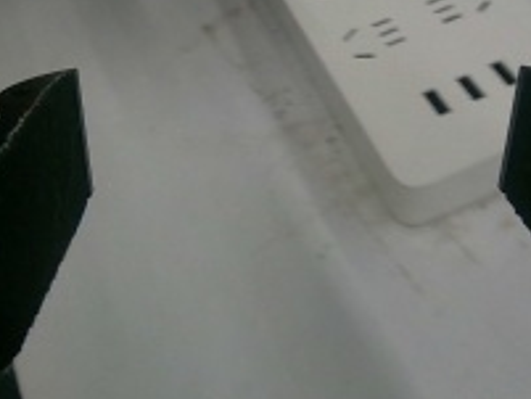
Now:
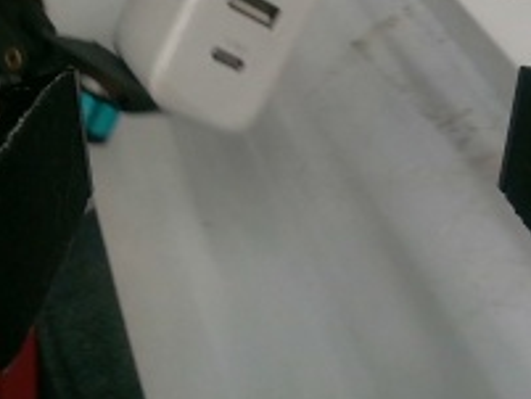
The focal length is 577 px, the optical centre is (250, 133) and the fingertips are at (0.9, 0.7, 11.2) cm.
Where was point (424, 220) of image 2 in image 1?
[245, 172]
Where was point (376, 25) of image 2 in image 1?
[225, 13]
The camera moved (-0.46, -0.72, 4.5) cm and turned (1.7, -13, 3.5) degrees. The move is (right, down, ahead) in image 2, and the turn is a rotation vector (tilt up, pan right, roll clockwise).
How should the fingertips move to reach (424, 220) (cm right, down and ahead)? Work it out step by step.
Match in image 1: (245, 172)
Lens distortion: small
Corrected for the turn = (245, 172) rotated by (-1.7, 13, -3.5) degrees = (381, 187)
Parallax in x = 381 − 424 = -43 px
Pixels from centre = 381 − 250 = 131 px
Depth = (focal length × move right − pixels from centre × move ahead) / parallax = (577 × (-0.46) − 131 × 4.5) / (-43) = (-265.42 − 589.5) / (-43) = -854.92 / (-43) = 19.9 cm
Right of the camera = (x − centre x) × depth / focal length = (424 − 250) × 19.9 / 577 = 6.0 cm
Down from the camera = (y − centre y) × depth / focal length = (220 − 133) × 19.9 / 577 = 3.0 cm
Offset = (right, down, depth) − fingertips = (6.0, 3.0, 19.9) − (0.9, 0.7, 11.2) = (5.1, 2.3, 8.7) cm
Between the fingers? no
